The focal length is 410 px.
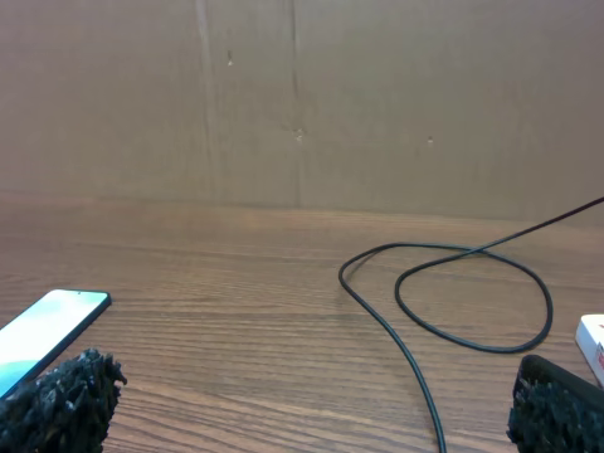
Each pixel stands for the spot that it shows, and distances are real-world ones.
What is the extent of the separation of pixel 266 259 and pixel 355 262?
111 millimetres

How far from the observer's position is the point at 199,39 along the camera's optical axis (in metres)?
0.59

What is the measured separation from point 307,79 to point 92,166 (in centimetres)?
42.2

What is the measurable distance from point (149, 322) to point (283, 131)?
0.34 meters

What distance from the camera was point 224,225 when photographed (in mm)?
614

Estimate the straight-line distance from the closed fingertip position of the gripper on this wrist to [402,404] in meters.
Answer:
0.24

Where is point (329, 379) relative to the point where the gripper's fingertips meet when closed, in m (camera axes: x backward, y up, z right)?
(-0.238, -0.090, 0.019)

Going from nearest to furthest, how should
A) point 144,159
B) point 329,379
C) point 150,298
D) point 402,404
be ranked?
point 402,404, point 329,379, point 150,298, point 144,159

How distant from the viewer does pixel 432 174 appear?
22.95 inches

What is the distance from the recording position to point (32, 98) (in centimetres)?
70.1

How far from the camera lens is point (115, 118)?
0.68 m

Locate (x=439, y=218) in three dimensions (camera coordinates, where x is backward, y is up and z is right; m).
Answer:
(-0.598, 0.012, 0.206)

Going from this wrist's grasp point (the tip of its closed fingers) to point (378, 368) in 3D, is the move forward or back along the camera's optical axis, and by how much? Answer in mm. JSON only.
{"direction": "forward", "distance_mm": 246}

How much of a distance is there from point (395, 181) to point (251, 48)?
28.1 cm

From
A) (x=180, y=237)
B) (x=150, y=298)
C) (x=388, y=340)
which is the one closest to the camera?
(x=388, y=340)

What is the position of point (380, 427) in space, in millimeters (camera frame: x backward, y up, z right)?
(-289, -144, 57)

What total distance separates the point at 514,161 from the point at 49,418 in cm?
59.4

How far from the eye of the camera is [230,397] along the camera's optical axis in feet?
1.06

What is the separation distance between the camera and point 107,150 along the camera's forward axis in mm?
707

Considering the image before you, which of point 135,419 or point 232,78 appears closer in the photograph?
point 135,419

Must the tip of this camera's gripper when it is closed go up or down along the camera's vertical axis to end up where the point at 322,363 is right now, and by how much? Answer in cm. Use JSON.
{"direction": "down", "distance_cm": 8.3}

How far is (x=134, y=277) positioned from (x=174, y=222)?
0.16 metres

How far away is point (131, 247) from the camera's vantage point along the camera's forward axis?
1.851ft

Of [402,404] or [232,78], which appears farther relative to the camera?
[232,78]

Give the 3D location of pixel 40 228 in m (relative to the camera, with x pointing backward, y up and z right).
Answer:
(-0.636, -0.003, -0.399)

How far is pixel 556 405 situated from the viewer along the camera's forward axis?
77 mm
